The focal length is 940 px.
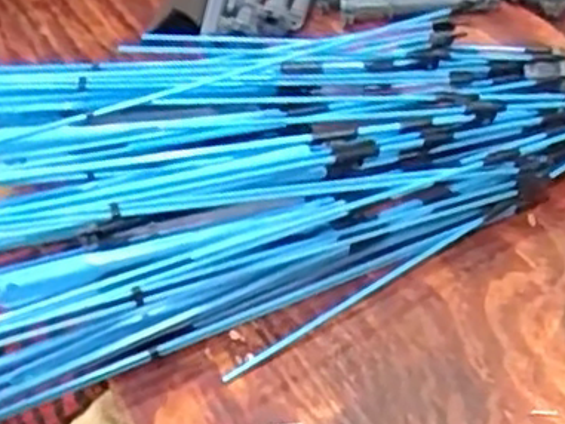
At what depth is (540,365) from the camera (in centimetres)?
37.1

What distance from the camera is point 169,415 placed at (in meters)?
0.378

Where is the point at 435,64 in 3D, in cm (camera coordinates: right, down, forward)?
(7.7, -7.4, 46.4)

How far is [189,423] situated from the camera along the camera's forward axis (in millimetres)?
374

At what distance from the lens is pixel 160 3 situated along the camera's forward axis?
24.82 inches

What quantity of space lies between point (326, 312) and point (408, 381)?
5.0 cm

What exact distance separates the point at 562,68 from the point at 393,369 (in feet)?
0.629

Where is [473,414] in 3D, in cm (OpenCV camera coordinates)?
(7.4, 7.8, 35.9)

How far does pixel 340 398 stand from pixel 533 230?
126mm

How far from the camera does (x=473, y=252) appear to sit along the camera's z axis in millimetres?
422

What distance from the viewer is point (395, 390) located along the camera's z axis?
37.2 centimetres

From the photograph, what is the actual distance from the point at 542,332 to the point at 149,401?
6.42 inches

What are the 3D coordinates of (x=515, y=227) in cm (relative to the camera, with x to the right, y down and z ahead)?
(10.9, 0.7, 42.9)

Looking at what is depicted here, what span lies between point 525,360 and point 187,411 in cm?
13.7

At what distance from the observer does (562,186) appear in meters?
0.440

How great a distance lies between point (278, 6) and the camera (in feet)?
1.878

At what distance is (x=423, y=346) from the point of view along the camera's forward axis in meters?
0.387

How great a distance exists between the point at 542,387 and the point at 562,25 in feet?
0.888
